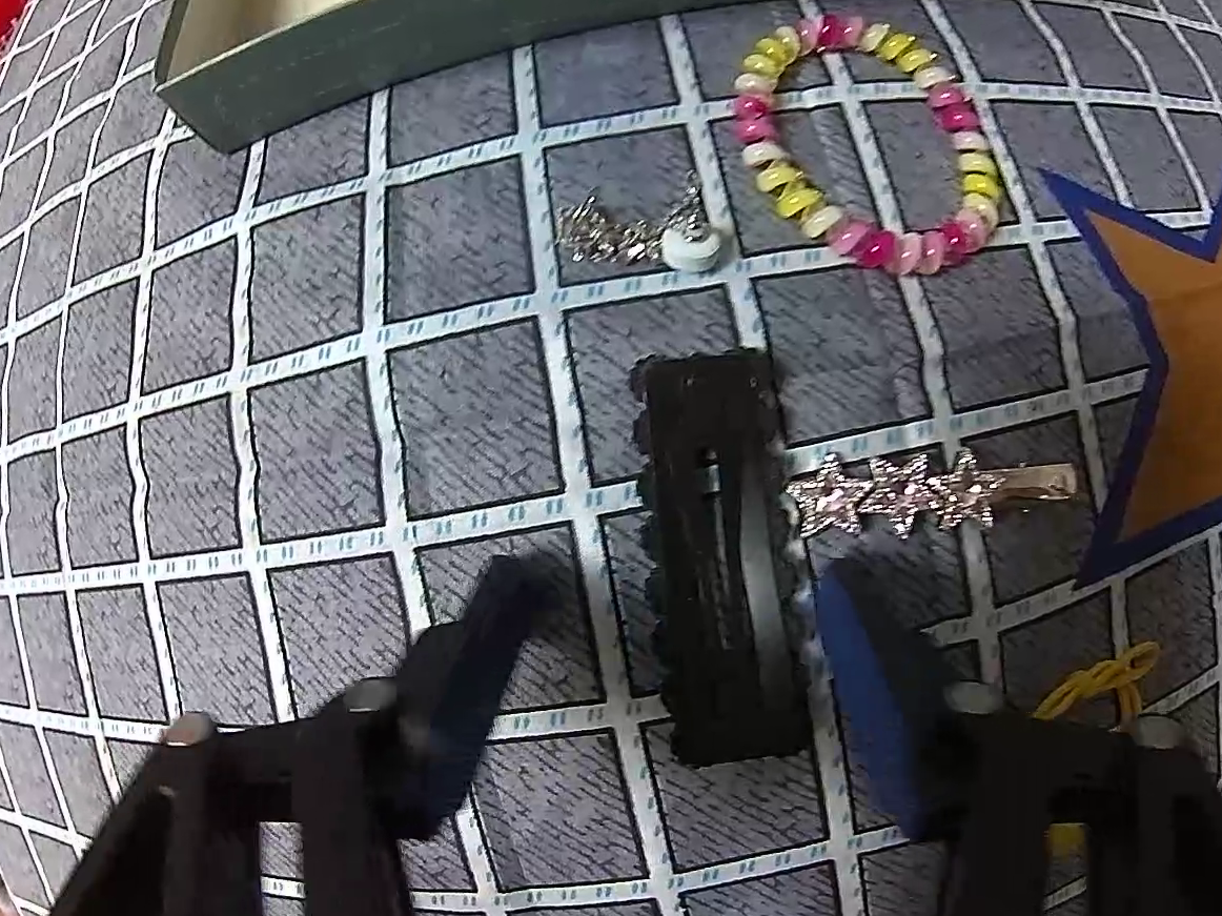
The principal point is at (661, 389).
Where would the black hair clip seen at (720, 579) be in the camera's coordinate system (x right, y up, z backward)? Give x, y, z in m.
(0.009, -0.034, -0.122)

